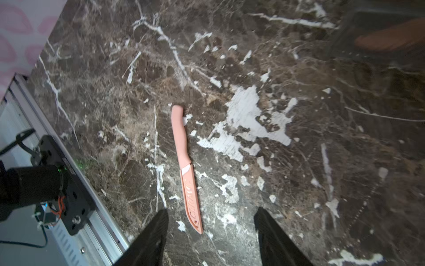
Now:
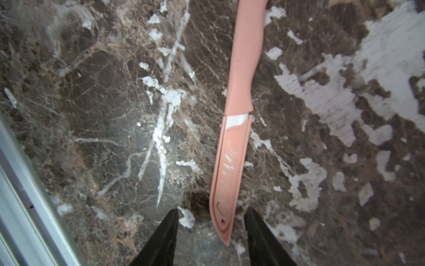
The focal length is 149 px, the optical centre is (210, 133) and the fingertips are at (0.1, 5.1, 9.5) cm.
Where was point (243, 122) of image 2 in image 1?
[189, 168]
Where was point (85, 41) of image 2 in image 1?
[124, 158]
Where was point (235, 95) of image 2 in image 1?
[181, 158]
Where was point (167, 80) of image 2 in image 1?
[156, 162]
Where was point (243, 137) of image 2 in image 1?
[191, 175]
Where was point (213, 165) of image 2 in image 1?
[183, 193]
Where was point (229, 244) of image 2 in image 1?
[202, 233]
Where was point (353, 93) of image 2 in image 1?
[233, 135]
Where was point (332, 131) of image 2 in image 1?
[230, 157]
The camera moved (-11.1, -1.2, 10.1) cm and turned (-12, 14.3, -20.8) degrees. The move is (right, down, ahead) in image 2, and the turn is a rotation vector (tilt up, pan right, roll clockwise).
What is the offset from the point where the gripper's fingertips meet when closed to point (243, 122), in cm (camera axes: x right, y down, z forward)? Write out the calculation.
Match in image 1: (189, 168)
Lens distortion: small
Without the rotation = (189, 168) rotated by (12, -14.3, 20.8) degrees = (144, 121)
Parallax in x = 144 - 243 = -99 px
Pixels from centre = 144 - 210 = -66 px
Depth = (focal length * move right - pixels from centre * move ahead) / parallax = (149 * (-11.1) - (-66) * 10.1) / (-99) = (-1653.9 - (-666.6)) / (-99) = -987.3 / (-99) = 10.0 cm
Right of the camera = (x - centre x) * depth / focal length = (243 - 210) * 10.0 / 149 = 2.2 cm
Down from the camera = (y - centre y) * depth / focal length = (122 - 133) * 10.0 / 149 = -0.7 cm
Offset = (right, down, depth) - fingertips = (2.2, -0.7, 10.0) - (0.1, 5.1, 9.5) = (2.1, -5.8, 0.5) cm
Would the fingertips close on that exact spot? no
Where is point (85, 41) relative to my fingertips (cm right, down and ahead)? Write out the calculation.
Match in image 1: (124, 158)
Lens distortion: small, but non-square pixels can throw off triangulation
Depth by eye ≈ 10.8 cm
Right of the camera ≈ -9.1 cm
Down from the camera ≈ -6.2 cm
Offset = (right, down, depth) - fingertips = (-9.1, -6.2, 10.8) - (0.1, 5.1, 9.5) = (-9.2, -11.3, 1.3) cm
Would the fingertips close on that exact spot? no
